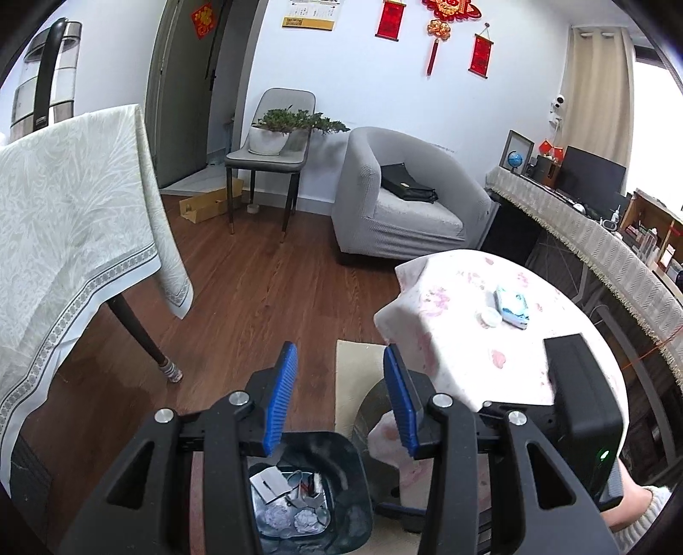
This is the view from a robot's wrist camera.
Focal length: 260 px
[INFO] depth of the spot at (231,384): 0.69 meters.
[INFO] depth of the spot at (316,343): 0.89 meters.
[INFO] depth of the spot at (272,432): 0.07 meters.
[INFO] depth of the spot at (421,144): 1.39 meters.
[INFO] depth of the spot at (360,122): 1.40 meters.
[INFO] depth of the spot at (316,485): 0.48 meters.
